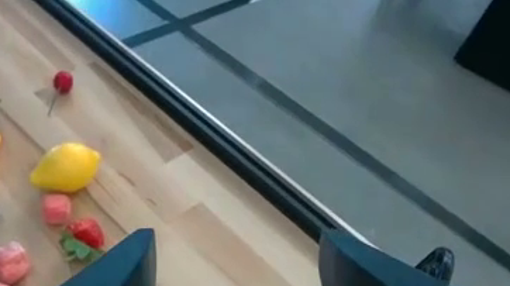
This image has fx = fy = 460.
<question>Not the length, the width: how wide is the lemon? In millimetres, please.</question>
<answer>about 46 mm</answer>
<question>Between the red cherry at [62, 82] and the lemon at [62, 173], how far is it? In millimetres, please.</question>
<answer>about 141 mm</answer>
